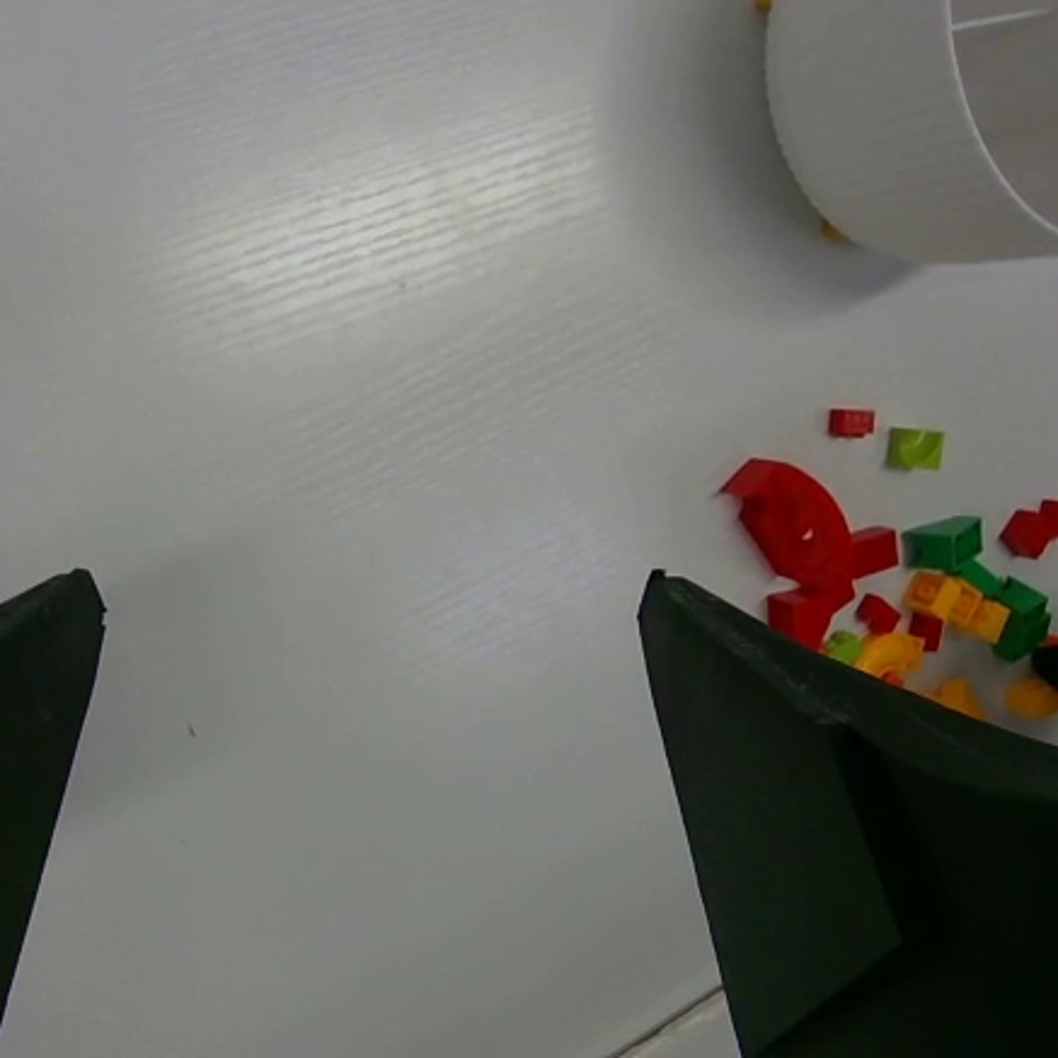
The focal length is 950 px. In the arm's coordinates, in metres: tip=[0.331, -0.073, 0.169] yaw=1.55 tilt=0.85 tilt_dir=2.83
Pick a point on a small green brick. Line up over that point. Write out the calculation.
Small green brick: at (945, 543)
Where the gripper would land: (230, 506)
Offset right in the image ≈ 0.289 m
Offset up in the image ≈ -0.027 m
Image right, in the arm's axes = (cos(yaw), sin(yaw)) = (cos(1.55), sin(1.55)) = (0.021, 1.000)
Image up, in the arm's axes = (-sin(yaw), cos(yaw)) = (-1.000, 0.021)
Move = offset right × image right + offset up × image up = 0.289 × (0.021, 1.000) + (-0.027) × (-1.000, 0.021) = (0.033, 0.288) m
Goal = tip + move = (0.331, -0.073) + (0.033, 0.288) = (0.364, 0.215) m
Distance to move = √(0.033² + 0.288²) = 0.290 m
Lined up before the move (within 0.02 m)? 0.290 ≥ 0.02, so no
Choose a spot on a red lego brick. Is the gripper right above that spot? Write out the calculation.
Red lego brick: at (880, 616)
Where the gripper would land: (230, 506)
Offset right in the image ≈ 0.267 m
Offset up in the image ≈ -0.057 m
Image right, in the arm's axes = (cos(yaw), sin(yaw)) = (cos(1.55), sin(1.55)) = (0.021, 1.000)
Image up, in the arm's axes = (-sin(yaw), cos(yaw)) = (-1.000, 0.021)
Move = offset right × image right + offset up × image up = 0.267 × (0.021, 1.000) + (-0.057) × (-1.000, 0.021) = (0.063, 0.266) m
Goal = tip + move = (0.331, -0.073) + (0.063, 0.266) = (0.394, 0.193) m
Distance to move = √(0.063² + 0.266²) = 0.273 m
Lined up (within 0.02 m)? 0.273 ≥ 0.02, so no
